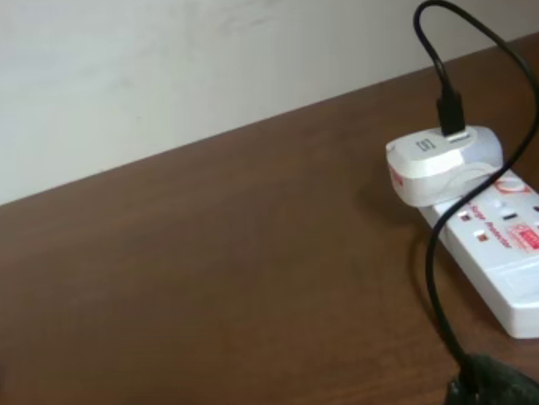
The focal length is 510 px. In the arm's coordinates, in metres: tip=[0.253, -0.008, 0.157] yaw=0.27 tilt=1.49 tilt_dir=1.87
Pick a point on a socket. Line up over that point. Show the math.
Socket: at (535, 254)
Where the gripper would land: below the image
Error right in the image ≈ 0.136 m
Error up in the image ≈ 0.162 m
Image right, in the arm's axes = (cos(yaw), sin(yaw)) = (cos(0.27), sin(0.27)) = (0.964, 0.267)
Image up, in the arm's axes = (-sin(yaw), cos(yaw)) = (-0.267, 0.964)
Move = error right · image right + error up · image up = 0.136 · (0.964, 0.267) + 0.162 · (-0.267, 0.964) = (0.088, 0.192) m
New position = tip + move = (0.253, -0.008) + (0.088, 0.192) = (0.341, 0.184) m
Length of the move = √(0.088² + 0.192²) = 0.211 m
Already lined up (within 0.02 m)? 0.211 ≥ 0.02, so no
